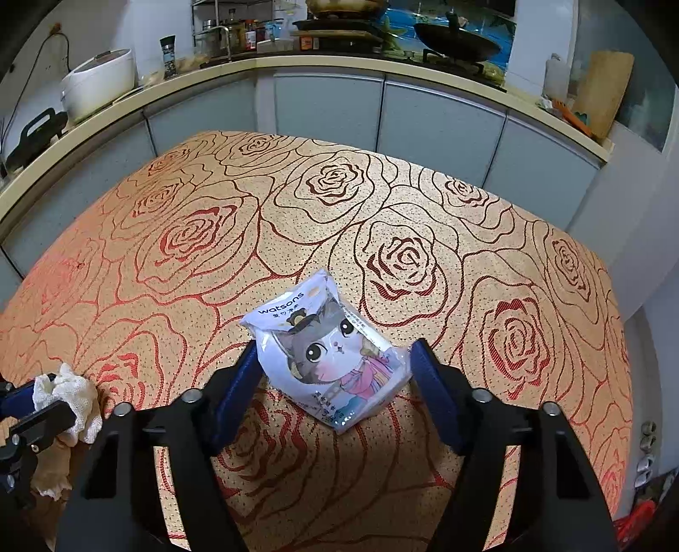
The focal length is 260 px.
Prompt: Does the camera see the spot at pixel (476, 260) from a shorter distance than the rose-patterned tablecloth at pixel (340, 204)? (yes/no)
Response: Yes.

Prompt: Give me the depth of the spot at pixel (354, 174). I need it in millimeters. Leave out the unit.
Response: 253

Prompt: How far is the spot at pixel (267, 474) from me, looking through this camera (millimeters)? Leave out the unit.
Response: 92

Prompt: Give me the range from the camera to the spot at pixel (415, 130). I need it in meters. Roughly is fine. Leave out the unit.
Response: 0.66

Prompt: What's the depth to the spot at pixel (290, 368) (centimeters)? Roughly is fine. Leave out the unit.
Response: 10

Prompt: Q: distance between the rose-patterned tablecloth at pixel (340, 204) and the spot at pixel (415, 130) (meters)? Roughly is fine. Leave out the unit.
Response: 0.63

